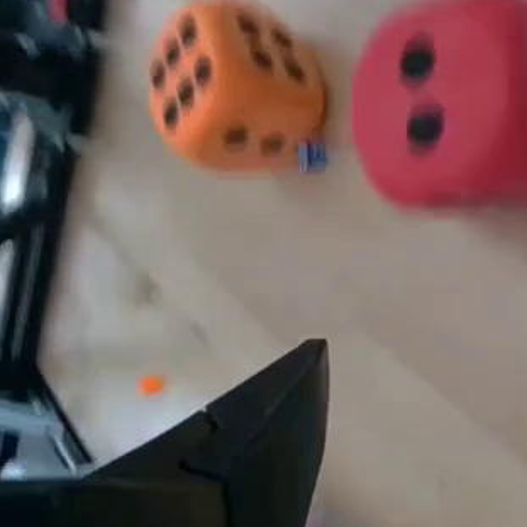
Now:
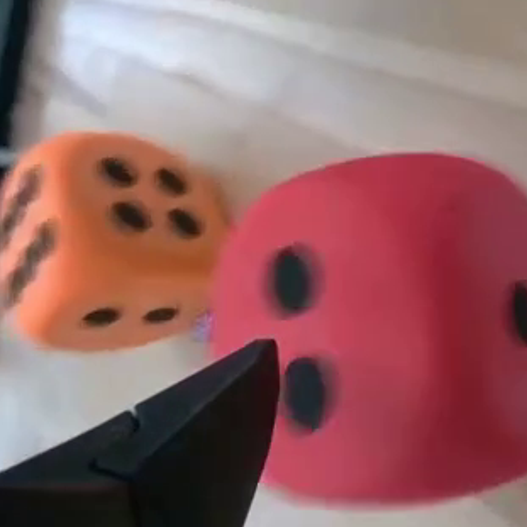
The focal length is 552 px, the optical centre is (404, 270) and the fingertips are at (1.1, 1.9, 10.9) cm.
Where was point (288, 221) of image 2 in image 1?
[413, 26]
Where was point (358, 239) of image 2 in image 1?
[460, 35]
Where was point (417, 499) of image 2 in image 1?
[486, 198]
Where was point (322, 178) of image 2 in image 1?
[430, 2]
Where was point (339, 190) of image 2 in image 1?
[443, 7]
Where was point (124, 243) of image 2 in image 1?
[259, 74]
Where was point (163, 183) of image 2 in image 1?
[277, 39]
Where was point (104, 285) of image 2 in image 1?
[246, 105]
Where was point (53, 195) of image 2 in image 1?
[206, 37]
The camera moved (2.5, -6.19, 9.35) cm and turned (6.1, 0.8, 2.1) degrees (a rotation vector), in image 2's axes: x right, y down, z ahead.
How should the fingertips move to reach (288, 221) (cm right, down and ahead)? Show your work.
In image 1: (413, 26)
Lens distortion: small
With the camera's turn undone = (413, 26) rotated by (-6.1, -0.8, -2.1) degrees = (398, 93)
Parallax in y = 93 - 221 = -128 px
Pixels from centre = 93 - 270 = -177 px
Depth = (focal length × move down - pixels from centre × move ahead) / parallax = (552 × (-6.19) - (-177) × 9.35) / (-128) = (-3416.88 - (-1654.95)) / (-128) = -1761.93 / (-128) = 13.8 cm
Right of the camera = (x - centre x) × depth / focal length = (288 - 404) × 13.8 / 552 = -2.9 cm
Down from the camera = (y - centre y) × depth / focal length = (221 - 270) × 13.8 / 552 = -1.2 cm
Offset = (right, down, depth) - fingertips = (-2.9, -1.2, 13.8) - (1.1, 1.9, 10.9) = (-4.0, -3.1, 2.9) cm
Would the fingertips close on that exact spot? no
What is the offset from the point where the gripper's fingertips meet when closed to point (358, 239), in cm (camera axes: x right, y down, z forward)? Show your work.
In image 1: (460, 35)
Lens distortion: small
With the camera's turn undone = (460, 35) rotated by (-6.1, -0.8, -2.1) degrees = (443, 100)
Parallax in y = 100 - 239 = -139 px
Pixels from centre = 100 - 270 = -170 px
Depth = (focal length × move down - pixels from centre × move ahead) / parallax = (552 × (-6.19) - (-170) × 9.35) / (-139) = (-3416.88 - (-1589.5)) / (-139) = -1827.38 / (-139) = 13.1 cm
Right of the camera = (x - centre x) × depth / focal length = (358 - 404) × 13.1 / 552 = -1.1 cm
Down from the camera = (y - centre y) × depth / focal length = (239 - 270) × 13.1 / 552 = -0.7 cm
Offset = (right, down, depth) - fingertips = (-1.1, -0.7, 13.1) - (1.1, 1.9, 10.9) = (-2.2, -2.6, 2.2) cm
Would the fingertips close on that exact spot? no
